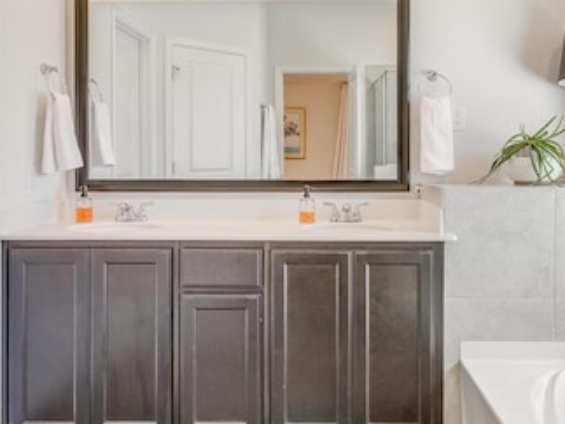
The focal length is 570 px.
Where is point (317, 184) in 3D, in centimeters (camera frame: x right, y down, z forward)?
(17, -13, 261)

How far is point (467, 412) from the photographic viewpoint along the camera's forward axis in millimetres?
2139

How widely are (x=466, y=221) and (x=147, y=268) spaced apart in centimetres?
124

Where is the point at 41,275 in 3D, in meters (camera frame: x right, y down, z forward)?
(-0.92, 0.24, 2.25)

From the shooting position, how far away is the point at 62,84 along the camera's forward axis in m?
2.60

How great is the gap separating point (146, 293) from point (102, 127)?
86 centimetres

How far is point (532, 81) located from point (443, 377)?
1384 millimetres

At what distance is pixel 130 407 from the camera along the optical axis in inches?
89.5

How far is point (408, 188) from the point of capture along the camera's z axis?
2586mm

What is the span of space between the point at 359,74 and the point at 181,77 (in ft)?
2.71

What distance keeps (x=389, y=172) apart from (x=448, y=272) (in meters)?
0.60

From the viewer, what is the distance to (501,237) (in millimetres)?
2161

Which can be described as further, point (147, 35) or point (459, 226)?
point (147, 35)

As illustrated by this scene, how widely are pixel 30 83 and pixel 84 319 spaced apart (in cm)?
99

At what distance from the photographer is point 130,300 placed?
2.24 metres

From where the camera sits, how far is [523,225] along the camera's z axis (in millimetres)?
2149

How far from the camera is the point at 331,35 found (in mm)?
2540

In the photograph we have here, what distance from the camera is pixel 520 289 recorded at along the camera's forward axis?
85.7 inches

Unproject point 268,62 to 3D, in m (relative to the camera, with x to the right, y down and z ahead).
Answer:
(-0.06, -0.69, 2.57)

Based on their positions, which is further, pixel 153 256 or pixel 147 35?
pixel 147 35

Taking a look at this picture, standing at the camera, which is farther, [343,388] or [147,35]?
[147,35]
